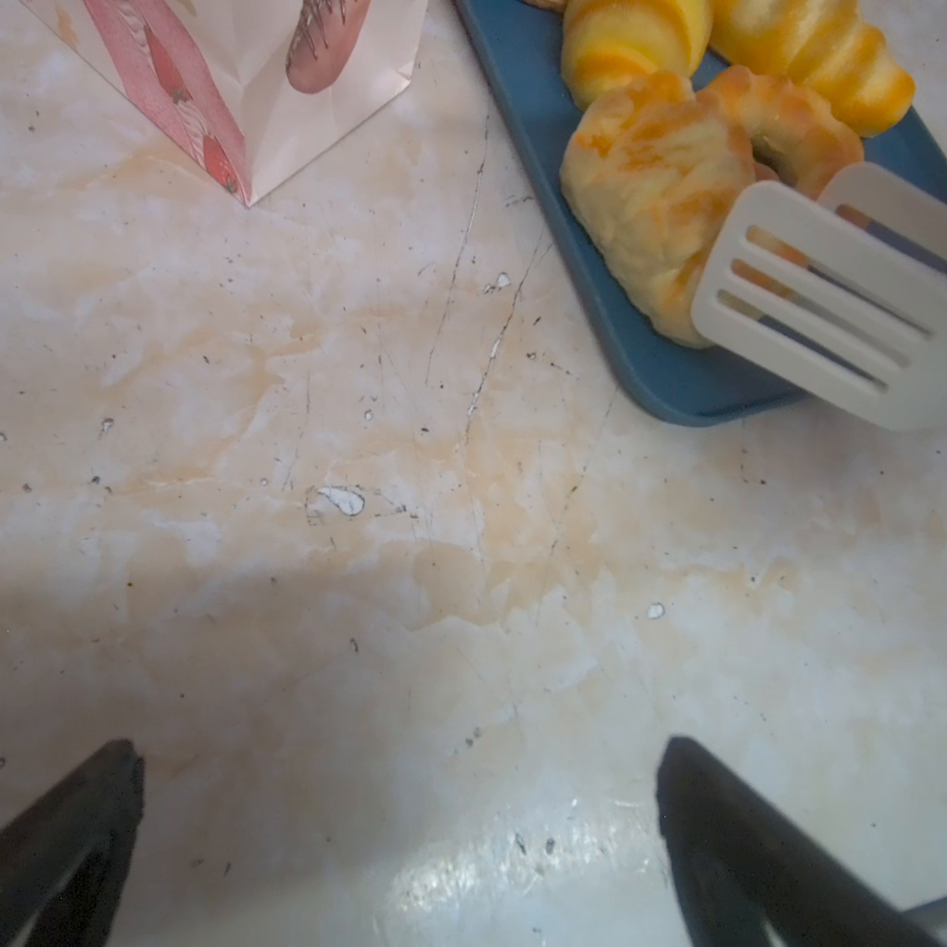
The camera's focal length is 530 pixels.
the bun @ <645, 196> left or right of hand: Right.
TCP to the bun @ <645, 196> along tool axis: 6.6 inches.
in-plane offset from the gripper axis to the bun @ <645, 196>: Right by 3.9 inches, up by 3.3 inches.
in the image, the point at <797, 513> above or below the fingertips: Above.
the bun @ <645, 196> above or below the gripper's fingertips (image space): Above.
